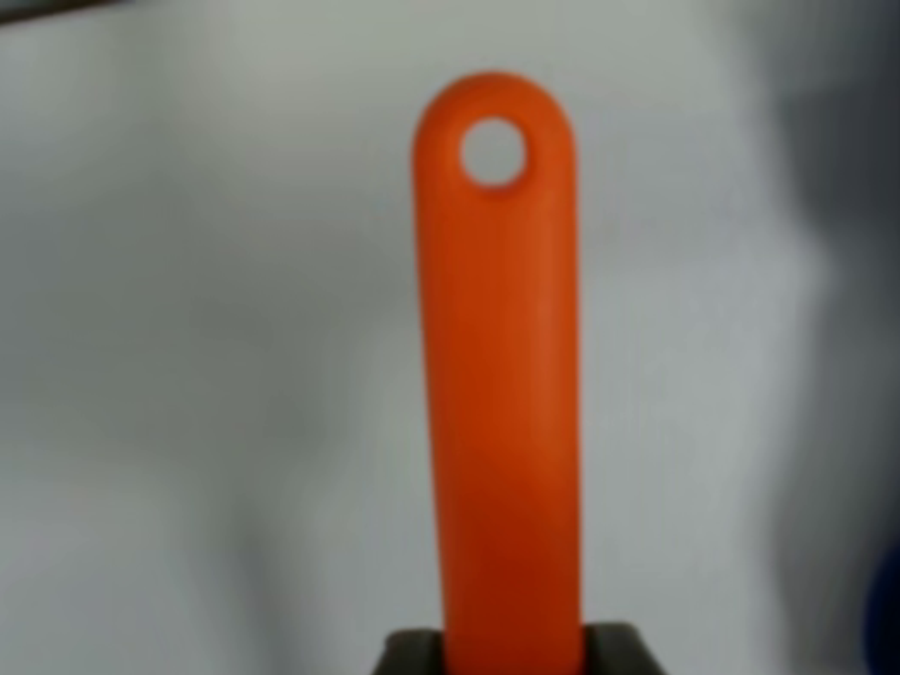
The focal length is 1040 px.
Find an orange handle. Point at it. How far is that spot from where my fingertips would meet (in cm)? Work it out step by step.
Where the fingertips would meet: at (503, 672), depth ≈ 12.4 cm
Orange handle: at (497, 244), depth ≈ 8.6 cm
Forward = object depth - fingertip depth = 8.6 - 12.4 = -3.8 cm
Right of the fingertips ≈ -0.2 cm
Down from the fingertips ≈ -4.4 cm
Distance = √(forward² + right² + down²) = √((-3.8)² + (-0.2)² + (-4.4)²) = 5.8 cm
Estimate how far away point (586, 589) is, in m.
0.174
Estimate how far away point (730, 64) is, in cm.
15.8
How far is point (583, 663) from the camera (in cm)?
10.7
